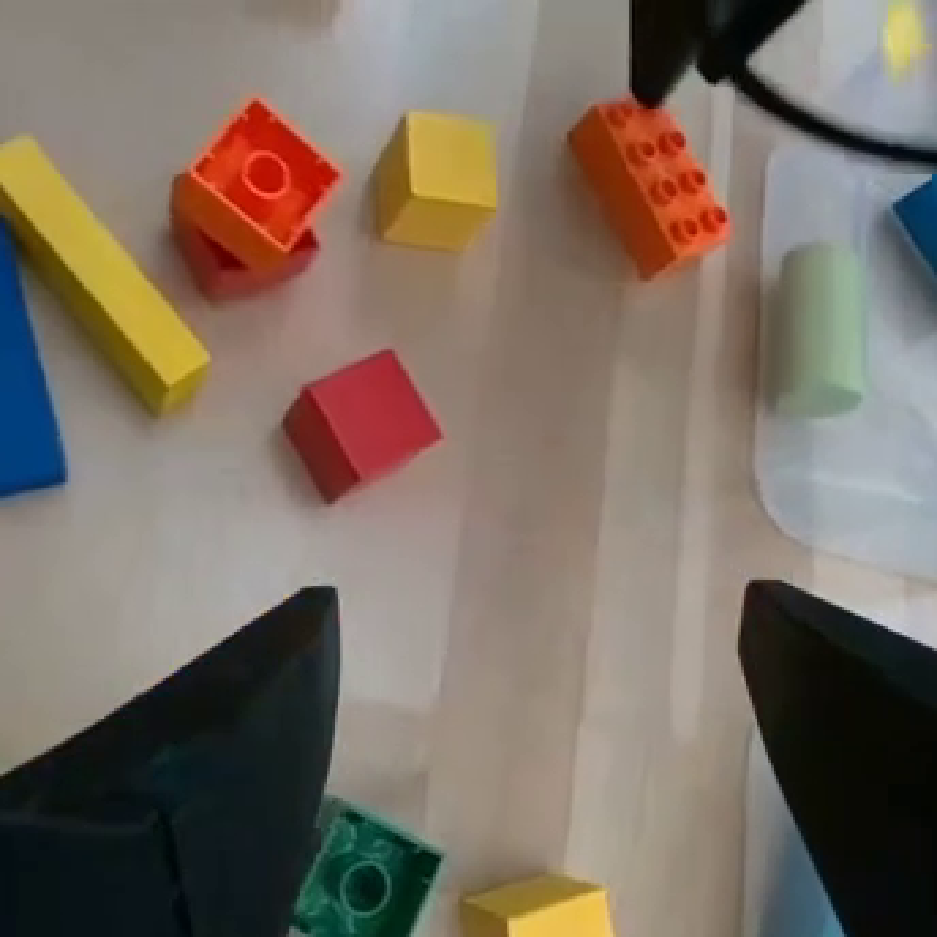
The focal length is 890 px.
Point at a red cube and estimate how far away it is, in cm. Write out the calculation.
Pixel: (358, 423)
Endpoints: (301, 455), (415, 391)
Apparent size = √((415 − 301)² + (455 − 391)²) = 131 px
Physical size ≈ 3.8 cm
Depth = focal length × physical size ÷ apparent size = 890 × 3.8 ÷ 131 = 25.8 cm
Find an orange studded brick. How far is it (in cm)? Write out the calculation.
Pixel: (665, 216)
Endpoints: (605, 104), (691, 259)
Apparent size = √((691 − 605)² + (259 − 104)²) = 177 px
Physical size ≈ 6.4 cm
Depth = focal length × physical size ÷ apparent size = 890 × 6.4 ÷ 177 = 32.2 cm
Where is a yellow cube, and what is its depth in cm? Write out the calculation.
Pixel: (437, 186)
Endpoints: (437, 115), (437, 246)
Apparent size = 246 − 115 = 131 px
Physical size ≈ 4.0 cm
Depth = focal length × physical size ÷ apparent size = 890 × 4.0 ÷ 131 = 27.2 cm
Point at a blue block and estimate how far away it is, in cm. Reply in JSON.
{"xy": [1, 420], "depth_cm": 22.0}
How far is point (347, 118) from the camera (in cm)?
29.9
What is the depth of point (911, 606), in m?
0.347
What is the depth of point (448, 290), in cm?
29.8
